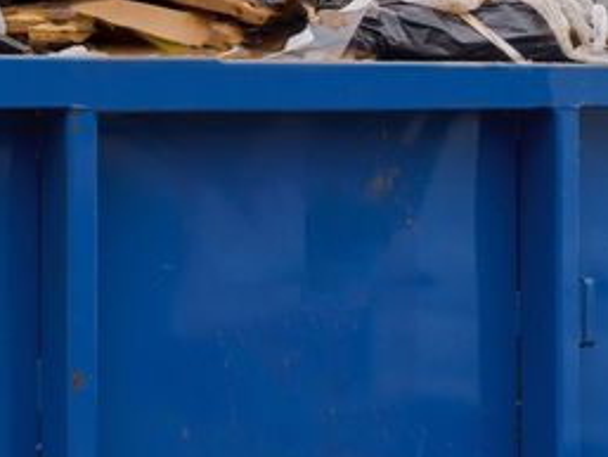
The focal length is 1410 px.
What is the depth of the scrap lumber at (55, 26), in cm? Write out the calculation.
Opposite edges: (7, 33), (95, 25)
True size ≈ 17.7 cm
Apparent size = √((95 − 7)² + (33 − 25)²) = 88 px
Distance from the camera = focal length × true size ÷ apparent size = 1410 × 17.7 ÷ 88 = 283.6 cm
